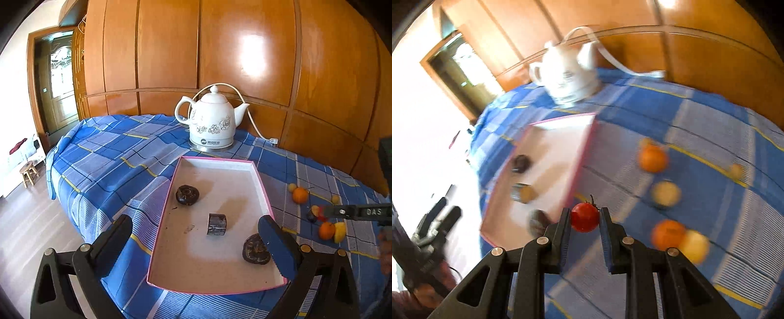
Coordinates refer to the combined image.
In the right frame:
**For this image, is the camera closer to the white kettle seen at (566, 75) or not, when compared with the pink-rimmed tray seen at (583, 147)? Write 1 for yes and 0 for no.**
0

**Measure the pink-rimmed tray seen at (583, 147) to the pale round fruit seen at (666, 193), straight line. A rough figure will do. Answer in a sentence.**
The distance separating the pink-rimmed tray seen at (583, 147) and the pale round fruit seen at (666, 193) is roughly 0.15 metres.

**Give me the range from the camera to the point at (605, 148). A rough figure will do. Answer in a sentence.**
The camera sees the point at (605, 148) at a depth of 0.27 metres.

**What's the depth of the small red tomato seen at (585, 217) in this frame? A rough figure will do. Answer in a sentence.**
Along the camera's viewing axis, the small red tomato seen at (585, 217) is 0.11 metres out.

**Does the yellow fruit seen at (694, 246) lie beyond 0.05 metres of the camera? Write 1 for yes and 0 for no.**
1

